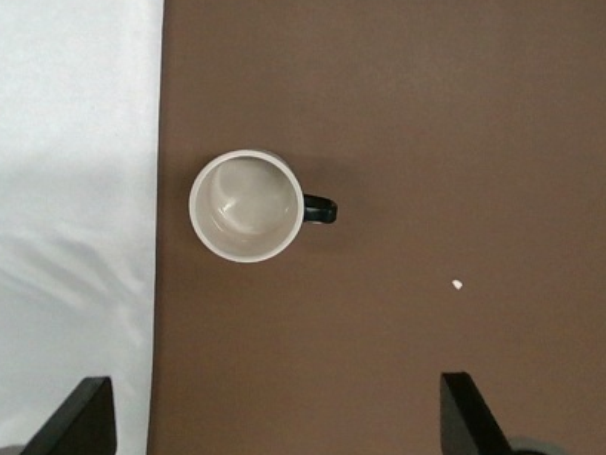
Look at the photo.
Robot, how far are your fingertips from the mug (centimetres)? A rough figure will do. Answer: From the fingertips, the distance to the mug comes to 40cm.
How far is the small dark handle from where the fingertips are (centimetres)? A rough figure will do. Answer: The distance from the fingertips to the small dark handle is 33cm.
